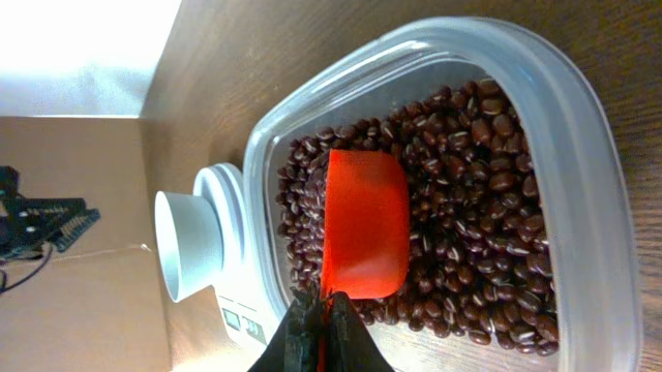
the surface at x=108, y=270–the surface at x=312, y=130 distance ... 1082 millimetres
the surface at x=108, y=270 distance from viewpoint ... 982 millimetres
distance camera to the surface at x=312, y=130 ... 155 millimetres
